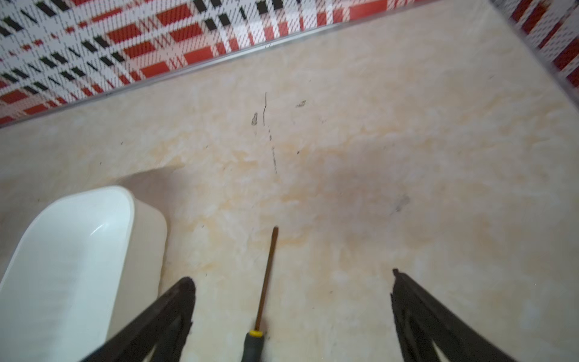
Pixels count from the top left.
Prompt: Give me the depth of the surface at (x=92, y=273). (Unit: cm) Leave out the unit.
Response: 27.6

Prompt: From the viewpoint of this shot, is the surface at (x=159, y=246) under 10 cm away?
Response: No

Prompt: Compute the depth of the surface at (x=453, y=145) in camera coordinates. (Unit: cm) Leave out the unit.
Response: 24.0

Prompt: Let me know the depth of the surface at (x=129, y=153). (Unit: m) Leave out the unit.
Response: 0.396

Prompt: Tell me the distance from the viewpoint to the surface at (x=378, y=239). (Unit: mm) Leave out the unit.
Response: 219

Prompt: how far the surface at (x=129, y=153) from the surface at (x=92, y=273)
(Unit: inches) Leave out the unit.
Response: 8.3

